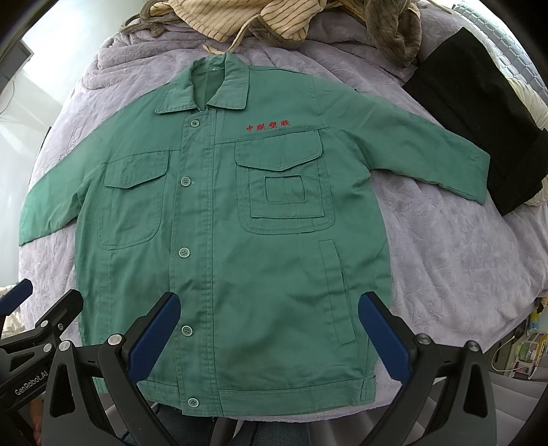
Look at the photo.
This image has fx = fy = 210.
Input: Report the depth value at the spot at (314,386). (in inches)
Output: Roughly 8.6 in.
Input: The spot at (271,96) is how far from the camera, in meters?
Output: Roughly 0.329 m.
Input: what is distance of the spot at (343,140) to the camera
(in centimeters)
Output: Roughly 30.8 cm.
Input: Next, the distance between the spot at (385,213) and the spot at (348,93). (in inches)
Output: Roughly 9.8 in.
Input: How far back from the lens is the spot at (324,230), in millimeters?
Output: Roughly 279 mm.
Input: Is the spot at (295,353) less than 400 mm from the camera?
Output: Yes.
